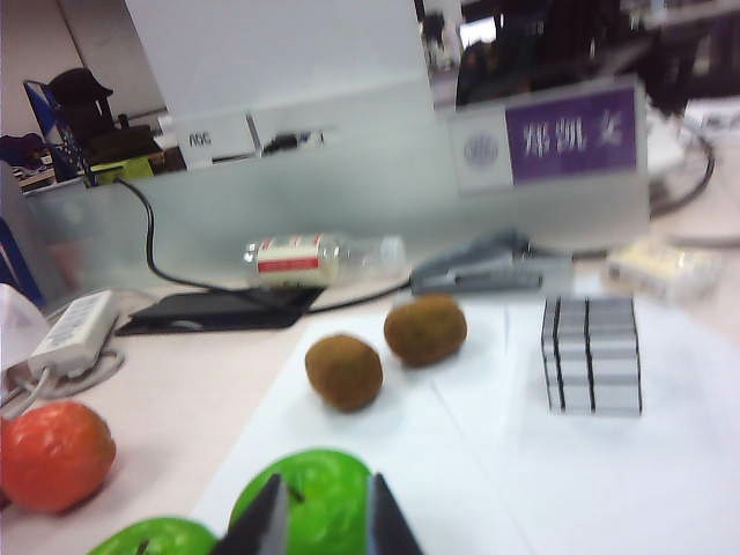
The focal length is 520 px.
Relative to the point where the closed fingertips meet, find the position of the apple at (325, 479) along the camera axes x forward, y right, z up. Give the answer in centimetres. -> (16.4, -1.6, -6.3)
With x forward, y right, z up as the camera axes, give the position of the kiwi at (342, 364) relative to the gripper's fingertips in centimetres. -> (30.7, -1.7, -3.1)
